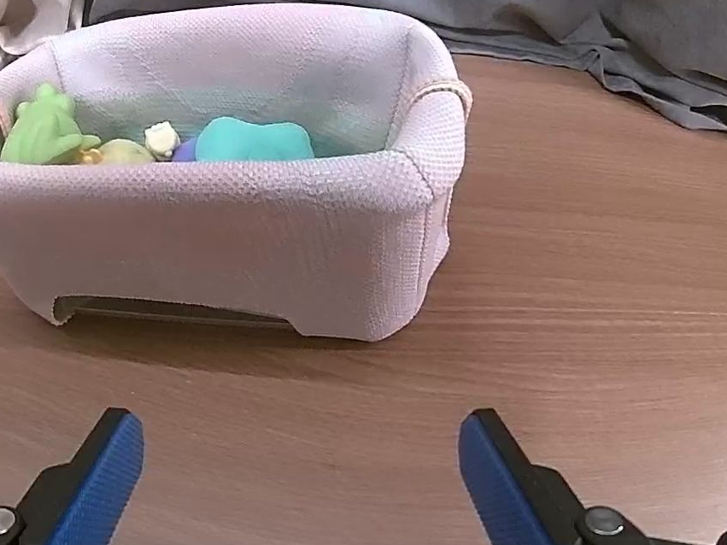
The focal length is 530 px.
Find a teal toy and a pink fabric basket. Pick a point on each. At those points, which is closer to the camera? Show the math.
Teal toy: pixel (228, 137), depth ≈ 25.0 cm
Pink fabric basket: pixel (332, 245), depth ≈ 18.4 cm
Comparison: 18.4 < 25.0
Answer: pink fabric basket
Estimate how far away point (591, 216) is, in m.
0.30
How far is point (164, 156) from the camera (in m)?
0.28
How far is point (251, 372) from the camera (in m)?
0.24
